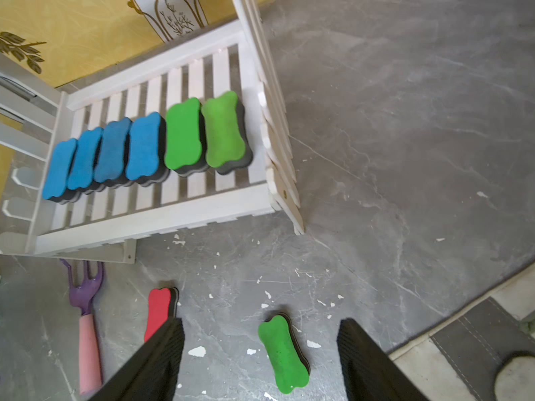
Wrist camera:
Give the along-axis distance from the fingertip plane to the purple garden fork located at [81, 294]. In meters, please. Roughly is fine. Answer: 0.21
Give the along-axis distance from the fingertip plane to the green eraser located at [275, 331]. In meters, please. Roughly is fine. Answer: 0.11
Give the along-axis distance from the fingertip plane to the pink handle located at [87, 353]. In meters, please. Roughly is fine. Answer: 0.14
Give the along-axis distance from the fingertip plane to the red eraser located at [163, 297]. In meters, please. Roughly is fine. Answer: 0.17
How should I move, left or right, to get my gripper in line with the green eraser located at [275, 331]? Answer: right
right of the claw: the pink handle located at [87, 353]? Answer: No
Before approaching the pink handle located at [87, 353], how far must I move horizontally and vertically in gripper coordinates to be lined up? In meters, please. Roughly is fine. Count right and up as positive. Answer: -0.26, -0.25
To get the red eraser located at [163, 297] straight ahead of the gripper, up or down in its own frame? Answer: down
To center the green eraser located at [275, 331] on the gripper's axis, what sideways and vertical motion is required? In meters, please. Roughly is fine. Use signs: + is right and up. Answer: 0.02, -0.16
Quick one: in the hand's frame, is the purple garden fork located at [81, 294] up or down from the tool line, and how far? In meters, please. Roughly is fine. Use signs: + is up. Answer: -0.22
